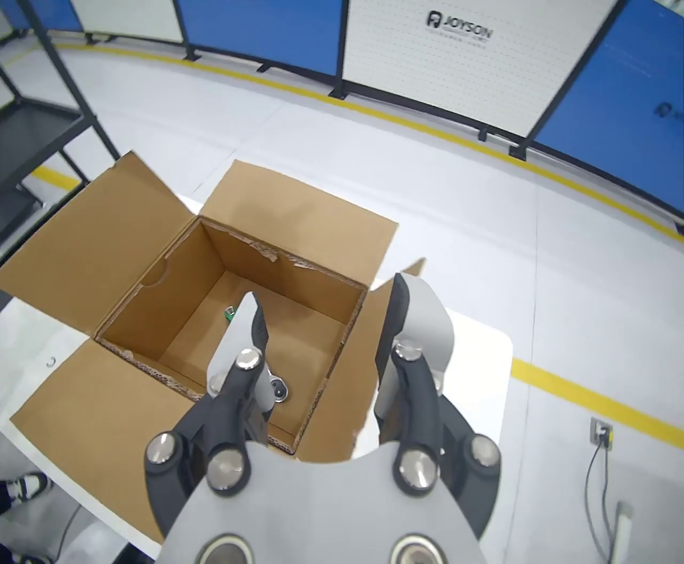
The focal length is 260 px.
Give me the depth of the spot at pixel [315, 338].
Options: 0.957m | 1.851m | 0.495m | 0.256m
0.495m
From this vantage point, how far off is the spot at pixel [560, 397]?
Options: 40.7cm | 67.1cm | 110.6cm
110.6cm
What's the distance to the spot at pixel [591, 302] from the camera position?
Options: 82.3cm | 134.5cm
134.5cm
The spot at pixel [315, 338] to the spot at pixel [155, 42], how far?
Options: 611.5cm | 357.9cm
357.9cm
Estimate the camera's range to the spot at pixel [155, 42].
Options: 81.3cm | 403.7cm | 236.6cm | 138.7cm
236.6cm
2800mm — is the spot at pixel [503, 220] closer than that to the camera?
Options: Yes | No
Yes
